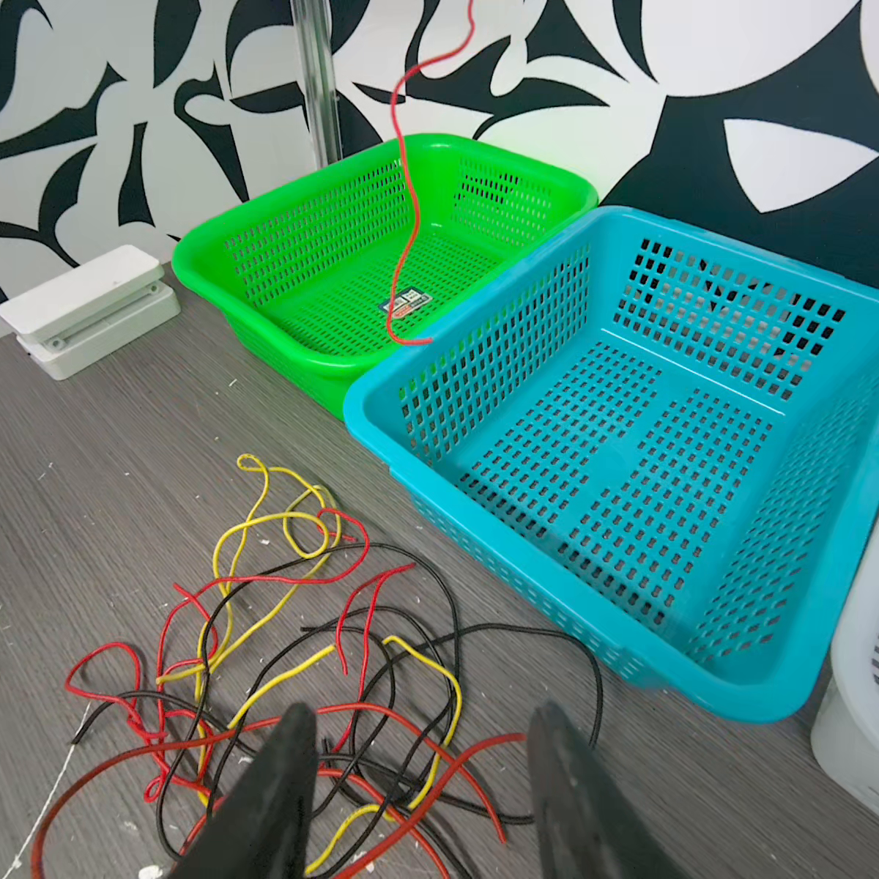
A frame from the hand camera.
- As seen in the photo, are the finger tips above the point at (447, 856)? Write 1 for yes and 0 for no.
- 1
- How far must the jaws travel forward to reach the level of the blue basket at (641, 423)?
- Roughly 12.6 inches
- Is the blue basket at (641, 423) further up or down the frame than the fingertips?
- Up
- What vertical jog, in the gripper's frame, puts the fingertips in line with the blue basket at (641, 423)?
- 3.3 inches down
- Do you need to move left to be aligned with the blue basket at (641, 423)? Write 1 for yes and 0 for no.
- 0
